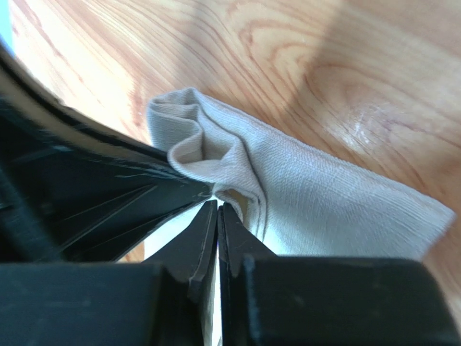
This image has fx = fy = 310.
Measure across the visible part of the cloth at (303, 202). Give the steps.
Actual size ≈ 13.6 cm
Edge pixels: (151, 132), (421, 256)
Size in pixels = √((421 - 151)² + (256 - 132)²) = 297 px
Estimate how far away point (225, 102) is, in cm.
16.2
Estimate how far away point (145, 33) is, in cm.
19.8
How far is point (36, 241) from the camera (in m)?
0.114
